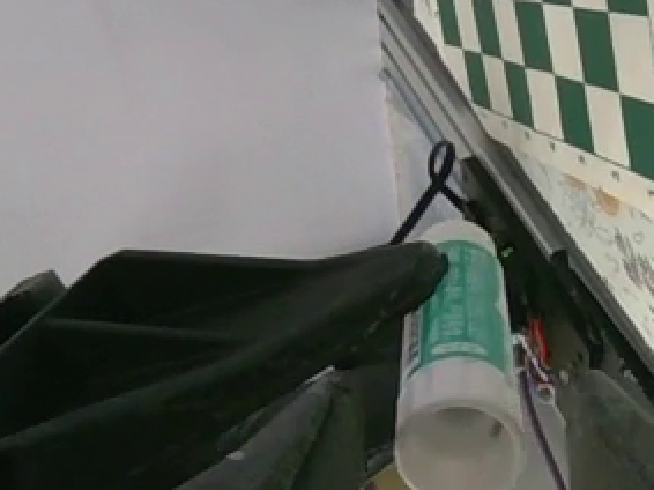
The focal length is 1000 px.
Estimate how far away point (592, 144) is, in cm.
50.0
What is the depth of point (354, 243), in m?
1.004
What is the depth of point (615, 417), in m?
0.115
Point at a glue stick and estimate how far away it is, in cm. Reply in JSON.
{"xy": [456, 449], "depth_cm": 14.9}
